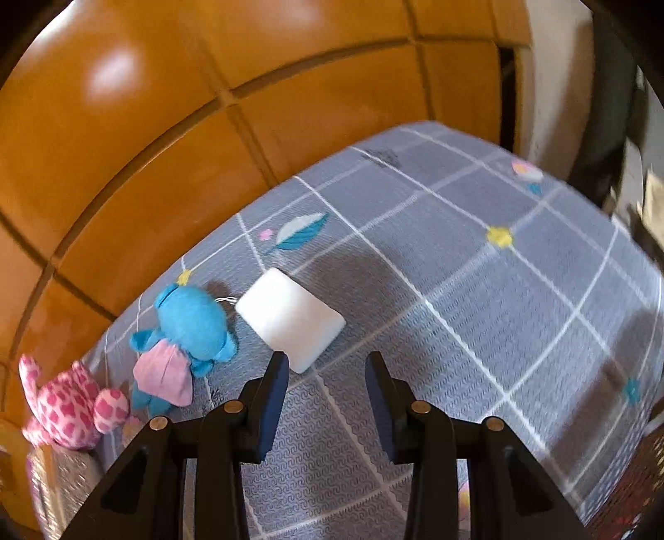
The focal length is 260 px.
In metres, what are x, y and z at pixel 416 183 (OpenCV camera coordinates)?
(0.109, -0.129, 0.277)

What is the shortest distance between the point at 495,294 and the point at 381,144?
0.29 metres

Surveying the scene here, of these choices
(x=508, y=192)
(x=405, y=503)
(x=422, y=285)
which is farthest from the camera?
(x=508, y=192)

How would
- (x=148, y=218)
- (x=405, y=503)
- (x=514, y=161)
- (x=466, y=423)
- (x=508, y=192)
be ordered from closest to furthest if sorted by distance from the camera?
(x=466, y=423), (x=405, y=503), (x=508, y=192), (x=514, y=161), (x=148, y=218)

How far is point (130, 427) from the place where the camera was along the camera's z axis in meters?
0.21

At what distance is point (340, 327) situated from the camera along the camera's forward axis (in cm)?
20.1

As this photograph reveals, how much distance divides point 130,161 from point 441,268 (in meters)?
0.40

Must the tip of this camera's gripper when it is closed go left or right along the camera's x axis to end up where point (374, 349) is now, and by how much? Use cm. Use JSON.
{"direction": "right", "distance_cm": 3.6}

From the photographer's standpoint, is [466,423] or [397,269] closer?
[466,423]

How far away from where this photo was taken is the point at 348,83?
316mm

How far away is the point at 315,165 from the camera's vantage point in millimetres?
364

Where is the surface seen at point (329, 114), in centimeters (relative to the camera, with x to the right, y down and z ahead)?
(0.5, -28.3, 34.4)

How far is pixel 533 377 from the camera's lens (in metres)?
0.13

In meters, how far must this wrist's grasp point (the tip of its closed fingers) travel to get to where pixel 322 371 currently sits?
0.07

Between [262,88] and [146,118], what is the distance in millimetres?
165

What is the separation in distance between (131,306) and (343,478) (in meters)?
0.39

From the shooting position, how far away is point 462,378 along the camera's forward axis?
156mm

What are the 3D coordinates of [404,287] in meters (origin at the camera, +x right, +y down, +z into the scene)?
(0.066, -0.002, 0.211)

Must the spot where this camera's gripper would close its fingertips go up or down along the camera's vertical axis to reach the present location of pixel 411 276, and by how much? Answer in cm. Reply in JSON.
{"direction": "up", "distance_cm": 4.8}

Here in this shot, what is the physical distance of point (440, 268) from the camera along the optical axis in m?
0.21

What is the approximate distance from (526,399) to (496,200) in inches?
8.27

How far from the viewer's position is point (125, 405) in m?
0.21

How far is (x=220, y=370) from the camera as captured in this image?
0.724ft

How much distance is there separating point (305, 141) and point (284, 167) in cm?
5.6

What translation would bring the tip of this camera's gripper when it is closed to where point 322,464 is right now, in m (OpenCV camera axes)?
(-0.004, 0.088, 0.023)

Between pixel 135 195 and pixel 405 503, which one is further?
pixel 135 195

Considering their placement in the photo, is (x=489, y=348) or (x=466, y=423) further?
(x=489, y=348)
